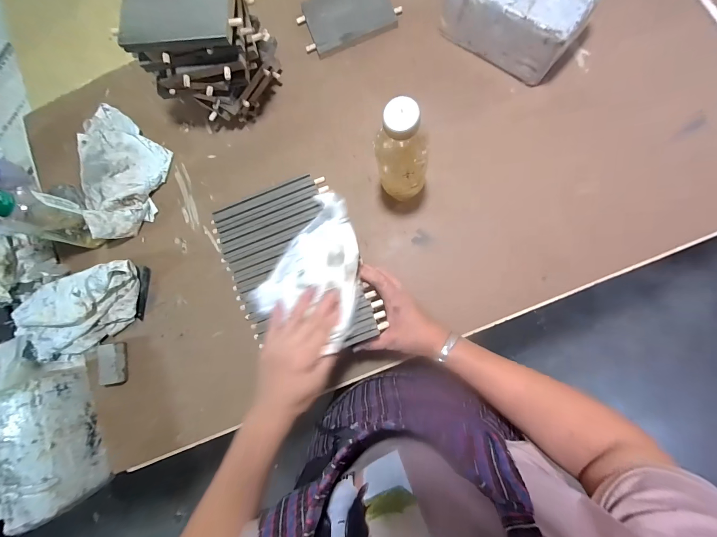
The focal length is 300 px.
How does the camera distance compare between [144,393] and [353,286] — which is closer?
[353,286]

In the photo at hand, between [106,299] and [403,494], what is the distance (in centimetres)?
61.8

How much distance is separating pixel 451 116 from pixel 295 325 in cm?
43.2

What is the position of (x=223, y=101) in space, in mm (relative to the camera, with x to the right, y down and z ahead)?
(-230, -286, 516)

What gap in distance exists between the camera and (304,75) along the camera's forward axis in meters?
0.575

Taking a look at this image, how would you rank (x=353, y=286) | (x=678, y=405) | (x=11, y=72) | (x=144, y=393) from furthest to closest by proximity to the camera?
(x=678, y=405) → (x=11, y=72) → (x=144, y=393) → (x=353, y=286)

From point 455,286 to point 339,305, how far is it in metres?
0.218

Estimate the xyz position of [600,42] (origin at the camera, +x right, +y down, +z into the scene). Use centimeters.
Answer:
(41.2, -38.5, 51.3)

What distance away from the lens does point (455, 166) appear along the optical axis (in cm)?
52.2

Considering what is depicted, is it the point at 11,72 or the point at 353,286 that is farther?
the point at 11,72

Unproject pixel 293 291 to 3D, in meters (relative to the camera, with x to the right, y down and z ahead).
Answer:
(-0.086, 0.031, 0.397)

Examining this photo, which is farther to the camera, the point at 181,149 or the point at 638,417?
the point at 638,417

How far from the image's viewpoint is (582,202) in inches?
19.99

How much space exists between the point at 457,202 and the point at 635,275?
1471 mm

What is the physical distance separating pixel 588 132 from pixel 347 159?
16.23 inches

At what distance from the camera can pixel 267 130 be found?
573 mm

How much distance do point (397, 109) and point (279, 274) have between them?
24.0 centimetres

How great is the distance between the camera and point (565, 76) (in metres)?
0.515

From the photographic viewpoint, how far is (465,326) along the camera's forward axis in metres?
0.475

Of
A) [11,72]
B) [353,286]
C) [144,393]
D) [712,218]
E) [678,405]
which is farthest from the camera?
[678,405]

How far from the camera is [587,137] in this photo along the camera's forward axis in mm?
511

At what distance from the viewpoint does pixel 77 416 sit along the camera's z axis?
1.775 feet

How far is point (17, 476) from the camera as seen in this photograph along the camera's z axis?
48.8 centimetres
